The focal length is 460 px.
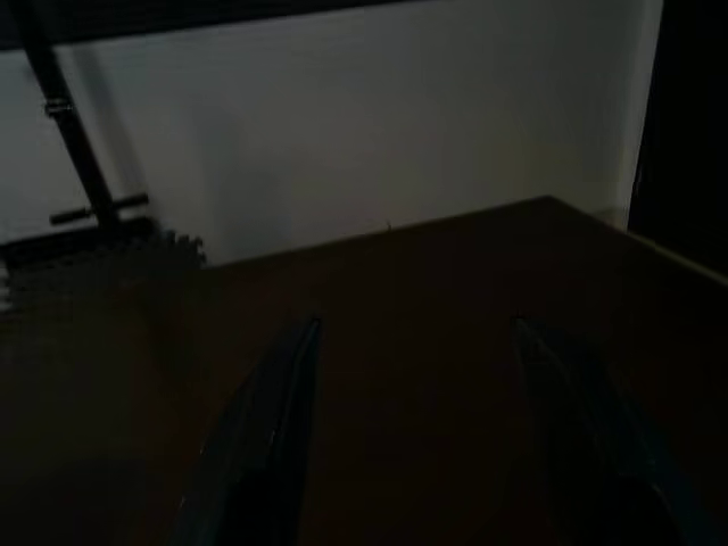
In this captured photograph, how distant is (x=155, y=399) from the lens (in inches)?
14.52

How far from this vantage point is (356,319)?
43.8 cm

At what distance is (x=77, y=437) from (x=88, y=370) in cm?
9.3

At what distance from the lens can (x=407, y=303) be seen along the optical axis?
17.79 inches

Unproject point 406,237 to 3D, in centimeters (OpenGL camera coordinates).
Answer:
(5.6, 4.1, -60.7)

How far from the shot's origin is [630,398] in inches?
2.91

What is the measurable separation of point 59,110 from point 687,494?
1339 millimetres

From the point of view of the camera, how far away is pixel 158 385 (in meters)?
0.386

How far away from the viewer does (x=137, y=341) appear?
452 millimetres

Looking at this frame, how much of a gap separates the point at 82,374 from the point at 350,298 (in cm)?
25.7

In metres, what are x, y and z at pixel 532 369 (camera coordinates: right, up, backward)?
(0.035, -0.021, -0.095)

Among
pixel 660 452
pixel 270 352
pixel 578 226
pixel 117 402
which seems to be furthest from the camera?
pixel 578 226

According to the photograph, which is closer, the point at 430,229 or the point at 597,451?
the point at 597,451

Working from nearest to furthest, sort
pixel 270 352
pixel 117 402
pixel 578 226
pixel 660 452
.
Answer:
pixel 660 452 < pixel 270 352 < pixel 117 402 < pixel 578 226

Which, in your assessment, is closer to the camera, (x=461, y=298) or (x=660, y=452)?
(x=660, y=452)

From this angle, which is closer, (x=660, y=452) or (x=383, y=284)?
(x=660, y=452)

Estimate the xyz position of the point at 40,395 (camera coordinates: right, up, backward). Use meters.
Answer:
(-0.279, -0.109, -0.395)

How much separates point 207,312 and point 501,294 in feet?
0.993

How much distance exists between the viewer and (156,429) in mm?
339

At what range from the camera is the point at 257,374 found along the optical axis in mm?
84

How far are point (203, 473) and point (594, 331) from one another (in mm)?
374

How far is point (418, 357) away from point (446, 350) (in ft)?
0.079

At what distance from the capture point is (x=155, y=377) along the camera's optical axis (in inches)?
15.63
